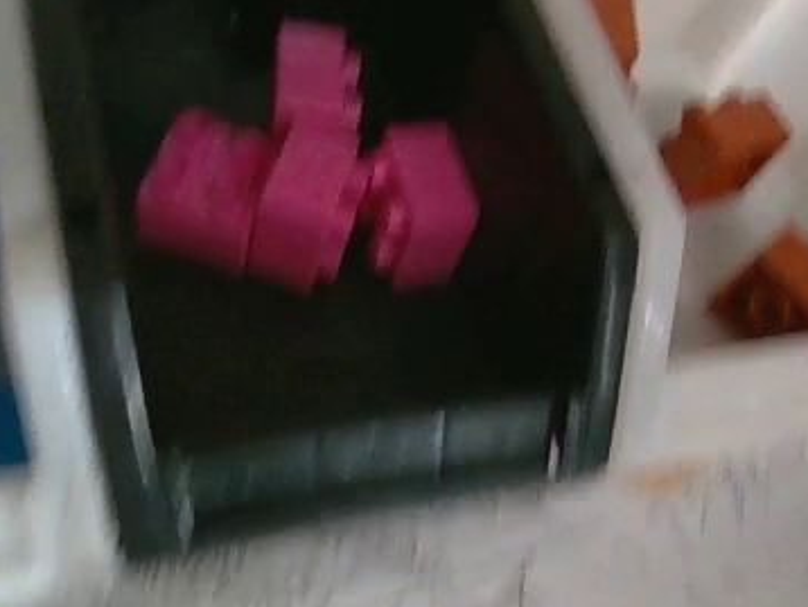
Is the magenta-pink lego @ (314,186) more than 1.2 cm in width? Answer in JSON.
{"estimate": true}
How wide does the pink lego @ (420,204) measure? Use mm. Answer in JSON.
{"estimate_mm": 32}
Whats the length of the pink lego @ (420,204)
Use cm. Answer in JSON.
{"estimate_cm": 4.6}
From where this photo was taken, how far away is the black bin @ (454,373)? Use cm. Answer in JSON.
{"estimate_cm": 25.6}
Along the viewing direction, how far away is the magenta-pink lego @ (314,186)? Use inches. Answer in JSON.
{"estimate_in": 9.2}
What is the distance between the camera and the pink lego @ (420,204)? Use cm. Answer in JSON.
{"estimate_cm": 24.0}
